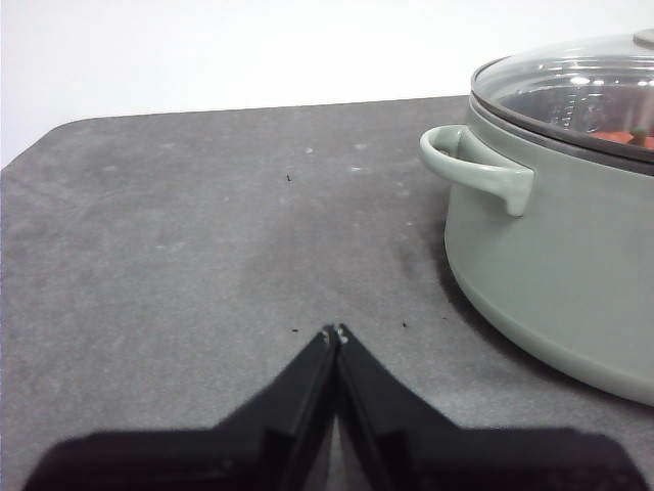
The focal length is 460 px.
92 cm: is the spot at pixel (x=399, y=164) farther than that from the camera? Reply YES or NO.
NO
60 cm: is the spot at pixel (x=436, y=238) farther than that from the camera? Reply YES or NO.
NO
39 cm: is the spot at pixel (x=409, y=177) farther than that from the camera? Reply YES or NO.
YES
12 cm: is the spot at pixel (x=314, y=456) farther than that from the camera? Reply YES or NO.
NO
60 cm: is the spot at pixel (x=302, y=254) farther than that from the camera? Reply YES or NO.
NO
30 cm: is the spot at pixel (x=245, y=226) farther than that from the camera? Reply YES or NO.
YES
